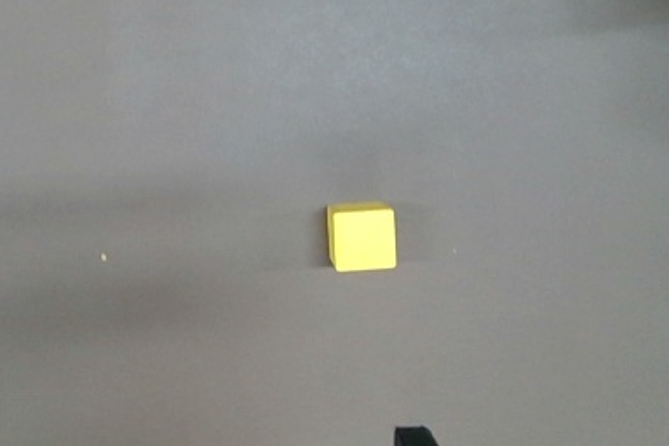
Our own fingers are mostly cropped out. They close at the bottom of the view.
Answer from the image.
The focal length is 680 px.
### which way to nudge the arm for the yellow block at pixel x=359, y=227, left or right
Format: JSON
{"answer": "right"}

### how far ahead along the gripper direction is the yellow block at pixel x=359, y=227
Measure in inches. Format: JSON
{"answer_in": 15.0}

